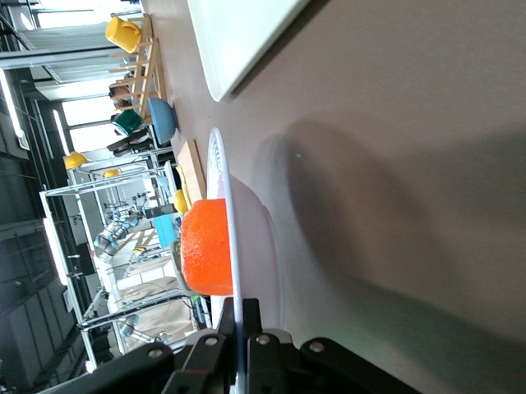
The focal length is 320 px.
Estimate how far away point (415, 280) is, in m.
0.148
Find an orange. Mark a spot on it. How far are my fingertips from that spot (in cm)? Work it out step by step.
Where the fingertips would meet: pixel (244, 313), depth ≈ 16.4 cm
Orange: pixel (205, 249), depth ≈ 20.0 cm
Ahead = object depth − fingertip depth = 20.0 − 16.4 = 3.6 cm
Right of the fingertips ≈ -2.6 cm
Down from the fingertips ≈ -2.7 cm
Distance = √(ahead² + right² + down²) = √(3.6² + (-2.6)² + (-2.7)²) = 5.2 cm
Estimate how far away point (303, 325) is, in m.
0.288
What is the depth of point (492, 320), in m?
0.115
